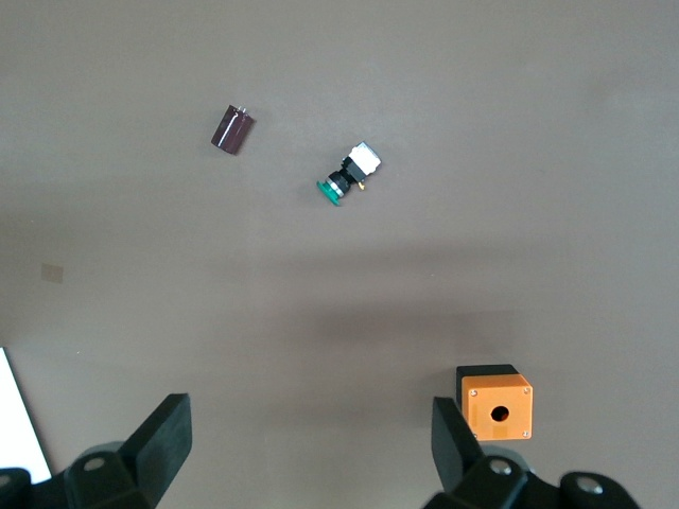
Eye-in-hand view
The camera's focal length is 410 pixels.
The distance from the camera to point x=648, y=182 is 50 cm.
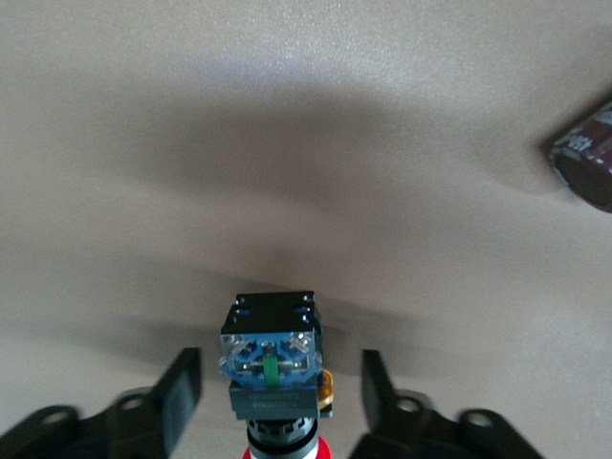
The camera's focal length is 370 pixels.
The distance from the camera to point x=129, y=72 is 12 cm.
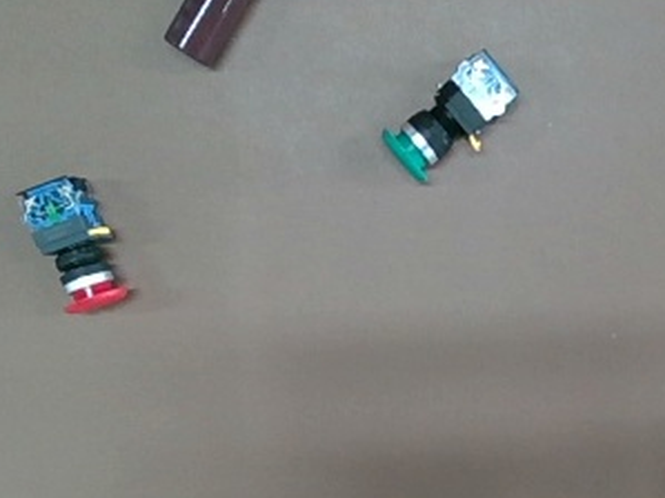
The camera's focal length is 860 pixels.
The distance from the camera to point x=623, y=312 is 52 cm.
